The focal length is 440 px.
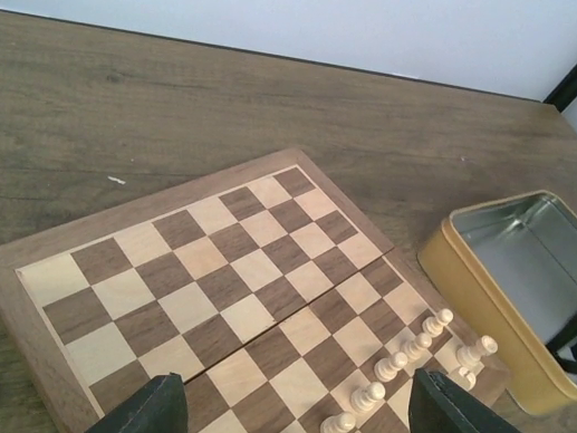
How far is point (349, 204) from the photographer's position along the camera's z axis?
0.414 meters

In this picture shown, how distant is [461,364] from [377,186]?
0.214 m

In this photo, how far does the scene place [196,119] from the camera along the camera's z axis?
46.4 centimetres

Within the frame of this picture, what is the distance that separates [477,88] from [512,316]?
555mm

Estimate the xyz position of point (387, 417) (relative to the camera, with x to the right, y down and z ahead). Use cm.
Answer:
(6.8, 13.7, 28.9)

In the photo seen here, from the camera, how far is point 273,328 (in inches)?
12.04

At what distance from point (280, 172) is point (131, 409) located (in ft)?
1.143

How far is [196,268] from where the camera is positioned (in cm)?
31.9

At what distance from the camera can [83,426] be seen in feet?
0.762

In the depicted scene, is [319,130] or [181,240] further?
[319,130]

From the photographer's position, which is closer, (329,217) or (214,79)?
(329,217)

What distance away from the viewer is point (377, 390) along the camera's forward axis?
270 millimetres

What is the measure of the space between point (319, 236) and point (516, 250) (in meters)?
0.255

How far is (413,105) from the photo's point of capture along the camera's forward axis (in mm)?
624

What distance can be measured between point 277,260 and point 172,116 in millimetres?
208

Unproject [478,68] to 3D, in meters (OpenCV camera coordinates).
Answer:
(0.318, -0.247, 0.736)

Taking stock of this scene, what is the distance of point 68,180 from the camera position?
0.367m

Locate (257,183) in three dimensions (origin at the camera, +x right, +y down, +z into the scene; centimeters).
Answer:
(-2.8, -2.9, 39.5)

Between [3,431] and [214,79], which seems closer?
[3,431]

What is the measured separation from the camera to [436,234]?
0.394 meters

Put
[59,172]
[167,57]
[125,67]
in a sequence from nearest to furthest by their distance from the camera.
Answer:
1. [59,172]
2. [125,67]
3. [167,57]

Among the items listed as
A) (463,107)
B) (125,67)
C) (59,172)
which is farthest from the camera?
(463,107)

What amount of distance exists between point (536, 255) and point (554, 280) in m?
0.035
